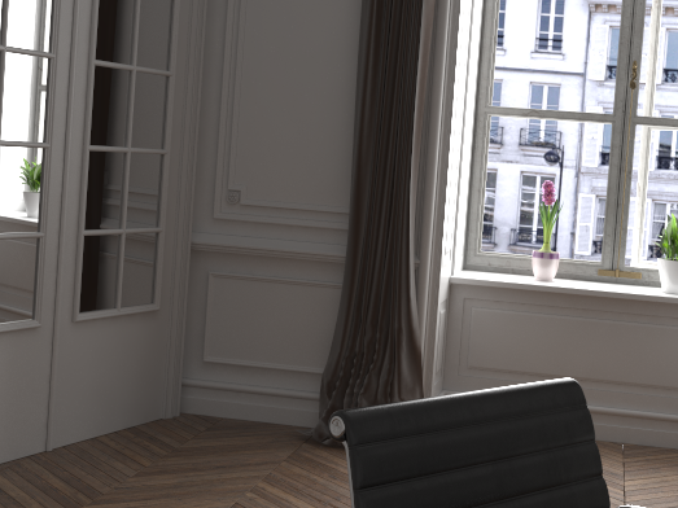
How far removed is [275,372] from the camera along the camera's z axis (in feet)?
17.1

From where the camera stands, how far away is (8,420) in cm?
435

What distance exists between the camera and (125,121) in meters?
4.71

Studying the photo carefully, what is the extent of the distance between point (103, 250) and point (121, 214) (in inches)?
6.9

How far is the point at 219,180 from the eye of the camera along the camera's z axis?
17.0ft

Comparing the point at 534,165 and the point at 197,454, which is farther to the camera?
the point at 534,165

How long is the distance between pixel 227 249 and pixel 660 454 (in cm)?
212

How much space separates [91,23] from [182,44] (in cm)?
57

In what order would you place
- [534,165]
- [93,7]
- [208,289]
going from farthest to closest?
[534,165] > [208,289] > [93,7]

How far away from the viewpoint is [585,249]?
830 cm

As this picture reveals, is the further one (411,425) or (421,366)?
(421,366)

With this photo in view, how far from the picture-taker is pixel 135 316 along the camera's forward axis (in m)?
4.91

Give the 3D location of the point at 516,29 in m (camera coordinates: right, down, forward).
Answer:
(1.30, -1.65, 8.25)

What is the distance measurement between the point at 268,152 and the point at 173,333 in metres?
0.90

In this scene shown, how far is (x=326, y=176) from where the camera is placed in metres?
5.08

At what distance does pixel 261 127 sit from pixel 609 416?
205 centimetres

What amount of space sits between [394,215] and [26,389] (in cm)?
162

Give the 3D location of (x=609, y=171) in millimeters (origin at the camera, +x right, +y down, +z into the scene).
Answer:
(1303, -395, 5422)

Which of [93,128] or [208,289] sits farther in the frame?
[208,289]

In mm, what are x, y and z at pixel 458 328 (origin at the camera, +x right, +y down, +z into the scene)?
(557, 347, 5339)

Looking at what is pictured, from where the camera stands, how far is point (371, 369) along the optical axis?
16.1ft

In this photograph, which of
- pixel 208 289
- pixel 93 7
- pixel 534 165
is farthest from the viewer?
pixel 534 165

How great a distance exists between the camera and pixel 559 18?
26.9ft
